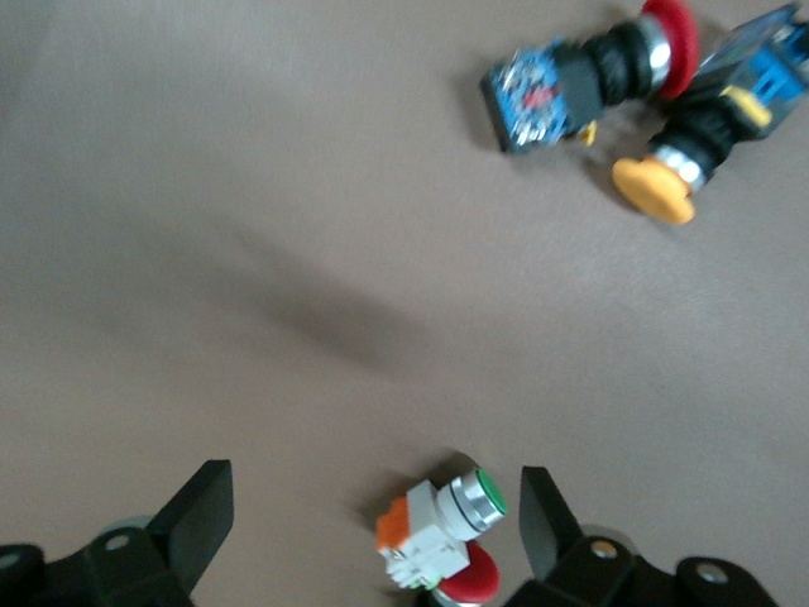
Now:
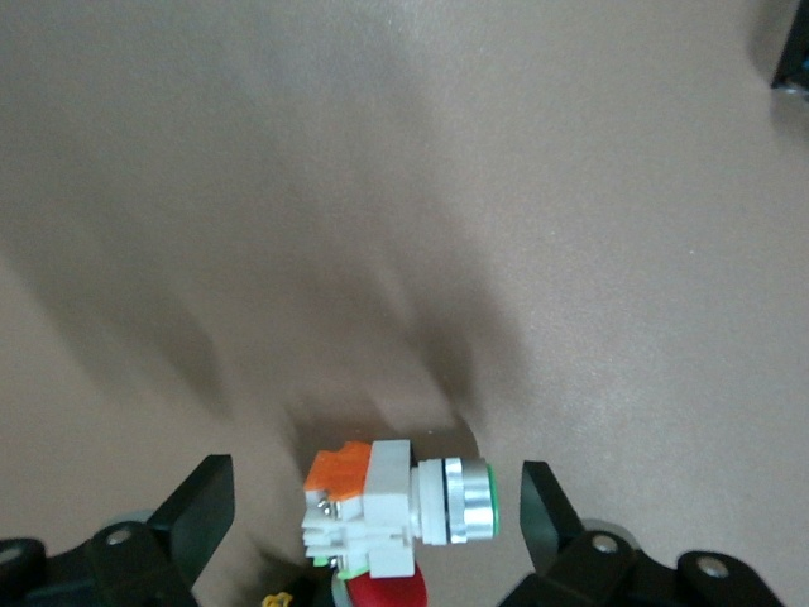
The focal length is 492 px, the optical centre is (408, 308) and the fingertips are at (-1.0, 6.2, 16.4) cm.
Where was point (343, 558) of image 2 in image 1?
[424, 577]
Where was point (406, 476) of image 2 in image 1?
[432, 507]
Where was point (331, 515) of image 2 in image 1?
[400, 558]
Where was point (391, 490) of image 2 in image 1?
[425, 524]
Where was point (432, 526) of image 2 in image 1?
[462, 529]
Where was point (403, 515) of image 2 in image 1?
[440, 535]
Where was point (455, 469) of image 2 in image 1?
[459, 486]
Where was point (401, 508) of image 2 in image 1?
[436, 532]
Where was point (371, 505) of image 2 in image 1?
[418, 540]
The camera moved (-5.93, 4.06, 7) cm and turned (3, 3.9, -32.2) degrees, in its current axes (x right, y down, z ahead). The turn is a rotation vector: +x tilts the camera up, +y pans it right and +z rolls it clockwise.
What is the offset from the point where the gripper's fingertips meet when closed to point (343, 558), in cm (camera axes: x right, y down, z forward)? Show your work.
In image 1: (424, 577)
Lens distortion: small
Without the rotation = (424, 577) rotated by (-3, -3.9, 32.2) degrees = (233, 569)
Parallax in x = 233 - 343 = -110 px
Pixels from centre = 233 - 408 = -175 px
Depth = (focal length * move right - pixels from centre * move ahead) / parallax = (492 * (-5.93) - (-175) * 7) / (-110) = (-2917.56 - (-1225)) / (-110) = -1692.56 / (-110) = 15.4 cm
Right of the camera = (x - centre x) * depth / focal length = (343 - 408) * 15.4 / 492 = -2.0 cm
Down from the camera = (y - centre y) * depth / focal length = (558 - 308) * 15.4 / 492 = 7.8 cm
Offset = (right, down, depth) - fingertips = (-2.0, 7.8, 15.4) - (-1.0, 6.2, 16.4) = (-1.0, 1.6, -1.0) cm
Between the fingers? maybe
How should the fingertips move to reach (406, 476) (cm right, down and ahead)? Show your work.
In image 1: (432, 507)
Lens distortion: small
Without the rotation = (432, 507) rotated by (-3, -3.9, 32.2) degrees = (280, 510)
Parallax in x = 280 - 406 = -126 px
Pixels from centre = 280 - 408 = -128 px
Depth = (focal length * move right - pixels from centre * move ahead) / parallax = (492 * (-5.93) - (-128) * 7) / (-126) = (-2917.56 - (-896)) / (-126) = -2021.56 / (-126) = 16.0 cm
Right of the camera = (x - centre x) * depth / focal length = (406 - 408) * 16.0 / 492 = -0.1 cm
Down from the camera = (y - centre y) * depth / focal length = (476 - 308) * 16.0 / 492 = 5.5 cm
Offset = (right, down, depth) - fingertips = (-0.1, 5.5, 16.0) - (-1.0, 6.2, 16.4) = (0.9, -0.7, -0.4) cm
Between the fingers? yes
